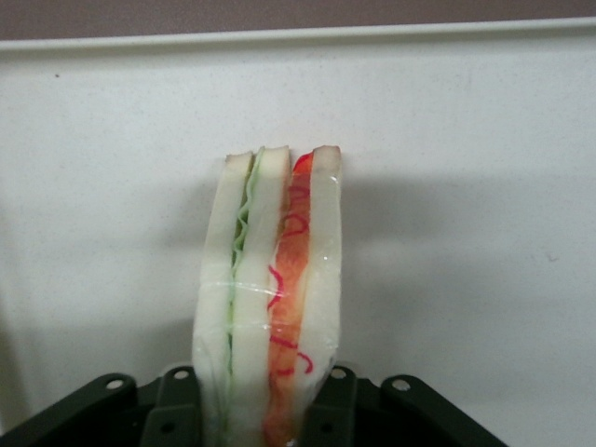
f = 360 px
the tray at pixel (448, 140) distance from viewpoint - 16.7 centimetres.
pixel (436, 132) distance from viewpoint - 16.6 centimetres.
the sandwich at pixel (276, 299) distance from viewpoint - 11.4 centimetres.
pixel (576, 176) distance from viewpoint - 17.4 centimetres.
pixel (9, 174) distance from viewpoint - 15.8 centimetres.
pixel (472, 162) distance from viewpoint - 17.0 centimetres.
